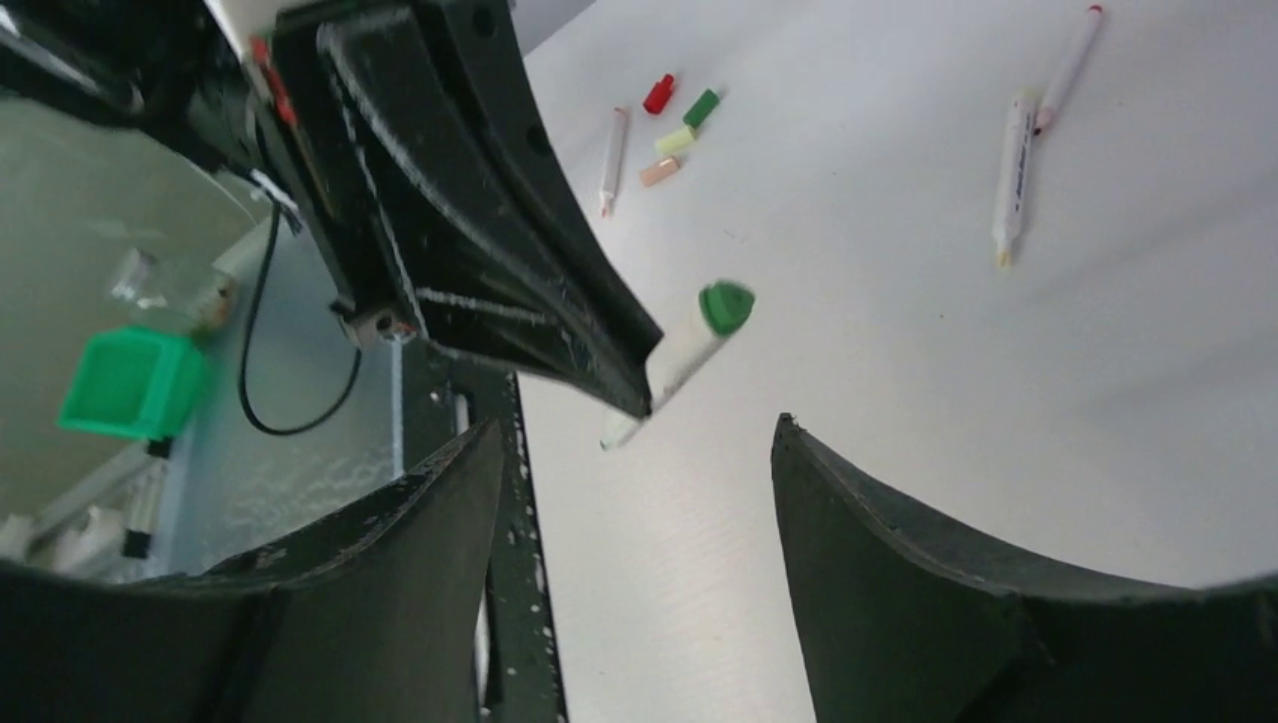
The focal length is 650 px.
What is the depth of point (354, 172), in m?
0.17
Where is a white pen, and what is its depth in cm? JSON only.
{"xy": [1067, 71], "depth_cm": 35.8}
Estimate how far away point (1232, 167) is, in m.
0.30
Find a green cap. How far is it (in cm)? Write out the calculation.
Location: (725, 297)
Edge pixels: (706, 286), (744, 323)
Size in the image = sqrt((744 - 706)^2 + (323 - 286)^2) = 53 px
Physical size ≈ 1.2 cm
Distance from the camera = focal length * physical size / size in the image = 650 * 1.2 / 53 = 14.7 cm
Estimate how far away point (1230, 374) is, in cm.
26.9
